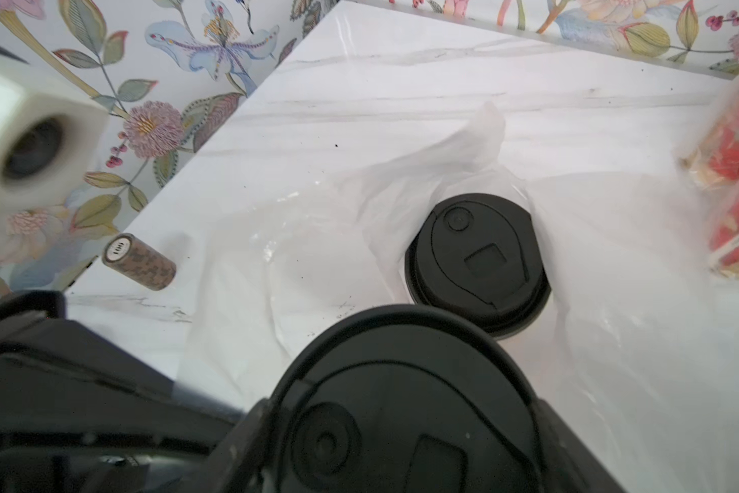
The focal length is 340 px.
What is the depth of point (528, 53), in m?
0.54
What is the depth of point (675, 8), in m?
0.47
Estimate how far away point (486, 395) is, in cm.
8.6
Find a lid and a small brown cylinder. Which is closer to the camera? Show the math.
Lid: pixel (405, 442), depth ~ 8.4 cm
Small brown cylinder: pixel (129, 255), depth ~ 38.1 cm
Comparison: 8.4 < 38.1
Closer: lid
